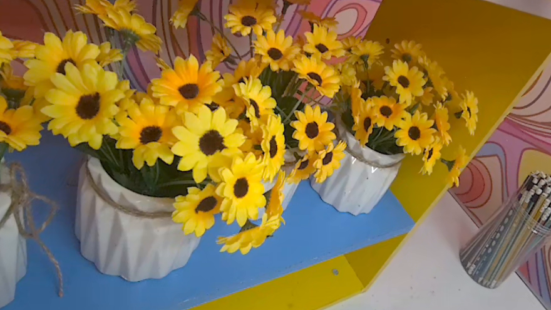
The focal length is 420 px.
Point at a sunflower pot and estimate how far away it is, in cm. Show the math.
Pixel: (136, 245)
Edge pixels: (77, 204), (188, 261)
Apparent span = sqrt((188 - 77)^2 + (261 - 204)^2) = 125 px
Real span: about 8.3 cm
Distance = focal length * real span / apparent span = 420 * 8.3 / 125 = 27.9 cm
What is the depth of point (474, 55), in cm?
41.7
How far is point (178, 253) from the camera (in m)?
0.310
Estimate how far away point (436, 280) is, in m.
0.661
